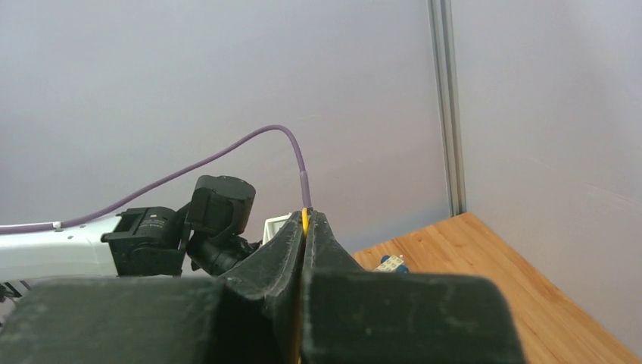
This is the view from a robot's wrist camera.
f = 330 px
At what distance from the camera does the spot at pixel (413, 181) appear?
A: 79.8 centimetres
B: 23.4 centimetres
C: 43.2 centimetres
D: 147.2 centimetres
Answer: A
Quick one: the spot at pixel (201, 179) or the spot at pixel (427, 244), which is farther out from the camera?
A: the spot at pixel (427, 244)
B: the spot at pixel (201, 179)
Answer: A
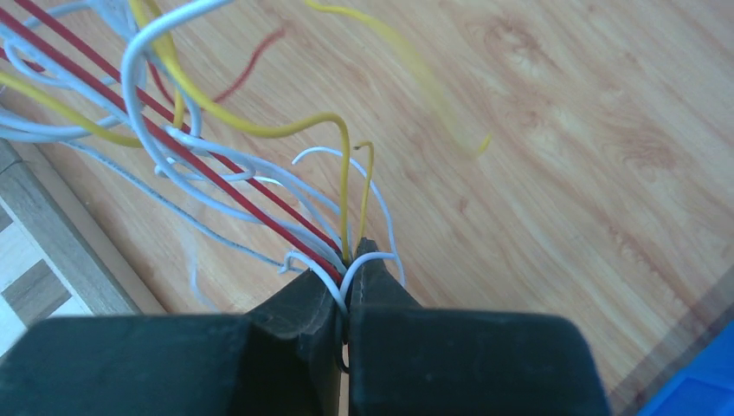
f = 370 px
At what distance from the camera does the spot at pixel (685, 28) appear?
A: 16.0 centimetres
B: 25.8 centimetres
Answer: B
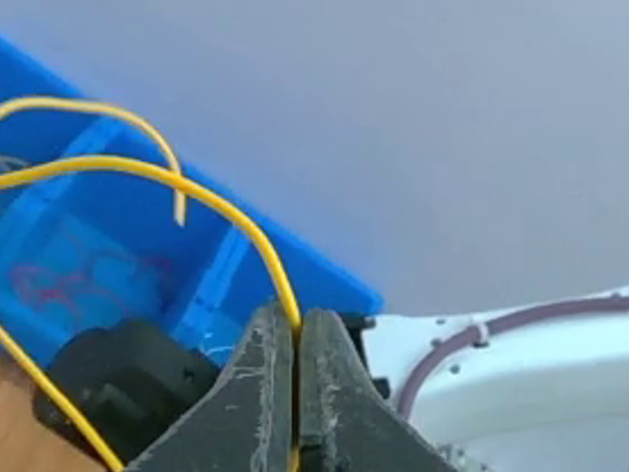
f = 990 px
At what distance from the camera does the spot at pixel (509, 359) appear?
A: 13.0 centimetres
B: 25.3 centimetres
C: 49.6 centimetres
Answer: C
